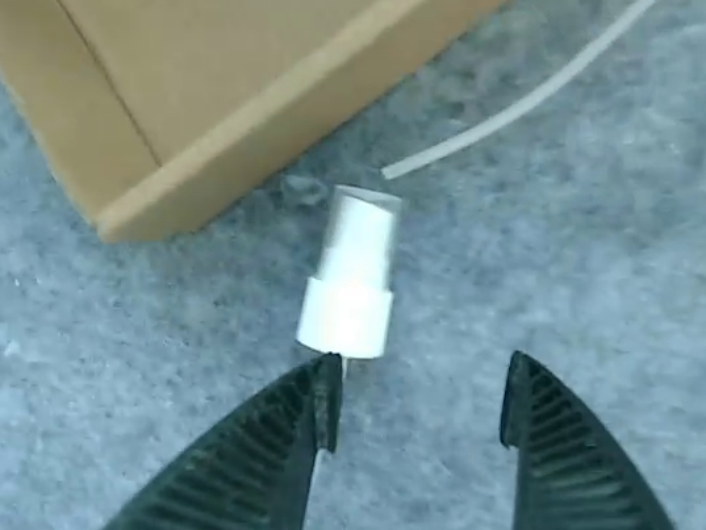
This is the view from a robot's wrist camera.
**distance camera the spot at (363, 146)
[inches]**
around 6.3 in

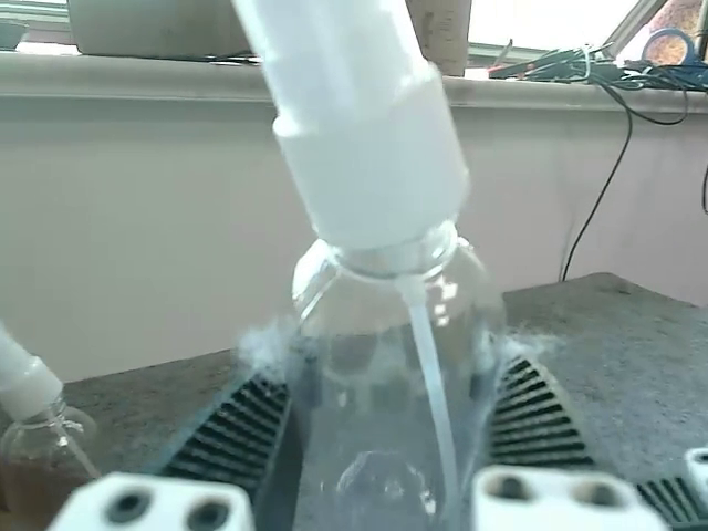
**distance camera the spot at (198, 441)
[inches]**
around 3.6 in

